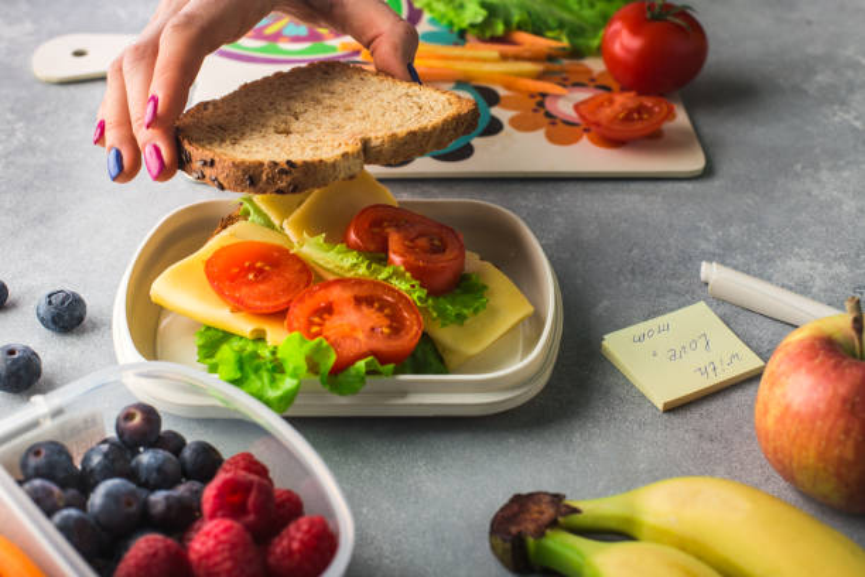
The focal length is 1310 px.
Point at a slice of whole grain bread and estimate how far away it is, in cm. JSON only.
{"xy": [315, 127], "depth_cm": 59.3}
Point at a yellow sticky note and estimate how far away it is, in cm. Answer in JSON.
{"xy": [680, 355], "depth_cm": 55.9}
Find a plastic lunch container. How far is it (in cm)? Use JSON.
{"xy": [380, 395], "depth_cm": 52.2}
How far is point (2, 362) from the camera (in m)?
0.54
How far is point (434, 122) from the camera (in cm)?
59.1
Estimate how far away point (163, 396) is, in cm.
50.6
